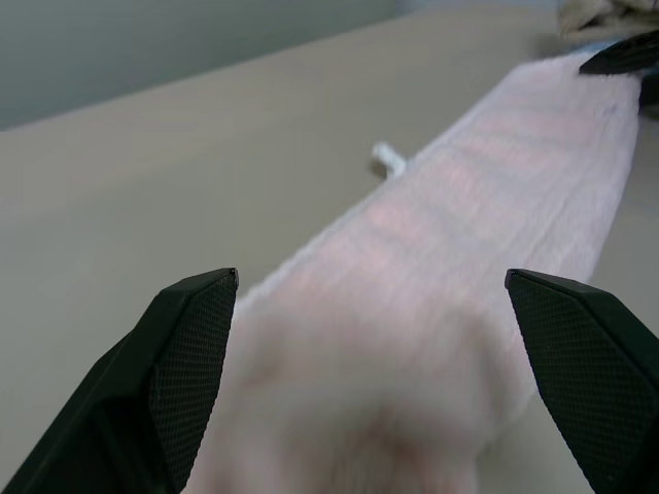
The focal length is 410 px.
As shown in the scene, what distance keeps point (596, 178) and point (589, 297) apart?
0.197 meters

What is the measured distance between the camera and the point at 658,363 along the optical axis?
60 millimetres

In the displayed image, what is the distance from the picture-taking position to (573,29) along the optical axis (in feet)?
1.367

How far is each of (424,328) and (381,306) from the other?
0.021 meters

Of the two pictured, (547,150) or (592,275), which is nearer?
(592,275)

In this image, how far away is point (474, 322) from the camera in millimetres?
158

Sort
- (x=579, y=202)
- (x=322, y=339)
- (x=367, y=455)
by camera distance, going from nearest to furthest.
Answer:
(x=367, y=455) → (x=322, y=339) → (x=579, y=202)

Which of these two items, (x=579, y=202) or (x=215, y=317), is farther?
(x=579, y=202)

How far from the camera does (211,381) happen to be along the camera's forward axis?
0.084 metres

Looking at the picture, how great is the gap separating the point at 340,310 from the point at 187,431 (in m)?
0.104

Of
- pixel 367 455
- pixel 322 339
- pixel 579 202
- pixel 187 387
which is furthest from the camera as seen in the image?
pixel 579 202

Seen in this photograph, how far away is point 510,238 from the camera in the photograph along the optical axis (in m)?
0.200

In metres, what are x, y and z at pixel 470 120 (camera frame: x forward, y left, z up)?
(0.305, -0.106, 0.097)

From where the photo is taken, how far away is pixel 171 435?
0.212ft

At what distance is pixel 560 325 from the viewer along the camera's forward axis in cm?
8.1

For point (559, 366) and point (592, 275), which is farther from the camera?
point (592, 275)

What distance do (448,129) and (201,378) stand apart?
0.279 meters

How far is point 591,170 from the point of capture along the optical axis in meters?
0.240

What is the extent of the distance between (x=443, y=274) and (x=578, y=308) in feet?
0.347

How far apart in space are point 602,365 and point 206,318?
0.073 meters

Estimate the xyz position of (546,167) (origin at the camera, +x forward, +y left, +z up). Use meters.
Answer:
(0.247, -0.133, 0.050)

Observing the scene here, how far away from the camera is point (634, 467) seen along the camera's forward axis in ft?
0.204

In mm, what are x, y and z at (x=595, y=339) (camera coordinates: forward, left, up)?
(70, -46, -16)
